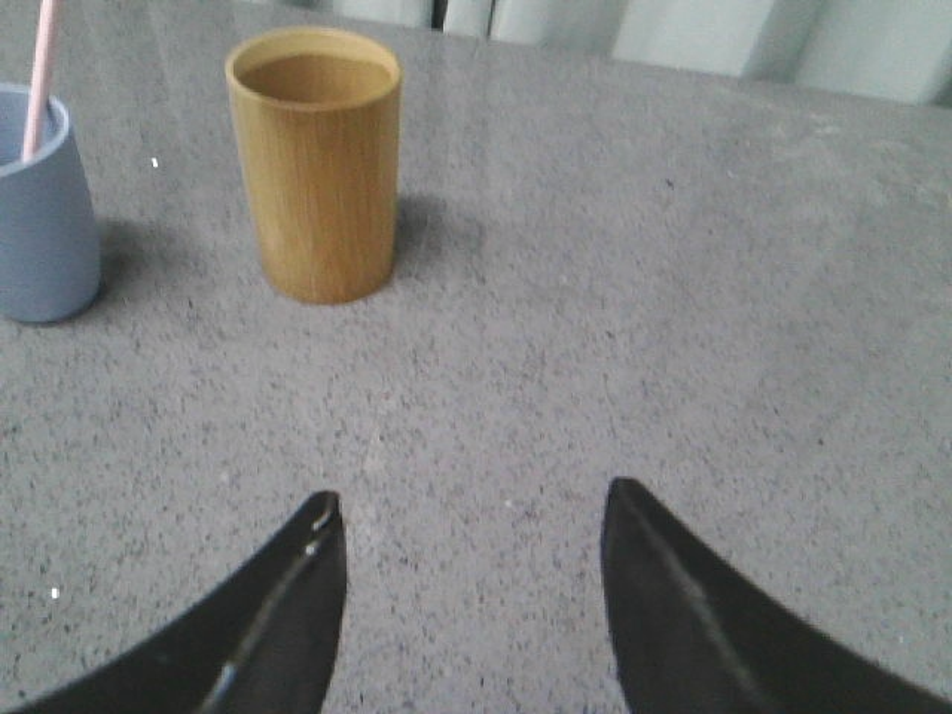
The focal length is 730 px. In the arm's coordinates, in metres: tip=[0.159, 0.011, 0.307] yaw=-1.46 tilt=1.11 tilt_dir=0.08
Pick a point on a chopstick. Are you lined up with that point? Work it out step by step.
Chopstick: at (40, 78)
Spot straight below the gripper: below the image
Offset right in the image ~ -0.188 m
Offset up in the image ~ 0.249 m
Image right, in the arm's axes = (cos(yaw), sin(yaw)) = (cos(-1.46), sin(-1.46)) = (0.111, -0.994)
Image up, in the arm's axes = (-sin(yaw), cos(yaw)) = (0.994, 0.111)
Move = offset right * image right + offset up * image up = -0.188 * (0.111, -0.994) + 0.249 * (0.994, 0.111) = (0.227, 0.215) m
Target = tip + move = (0.159, 0.011) + (0.227, 0.215) = (0.386, 0.226) m
Distance to move = sqrt(0.227**2 + 0.215**2) = 0.313 m
Lined up (within 0.02 m)? 0.313 >= 0.02, so no
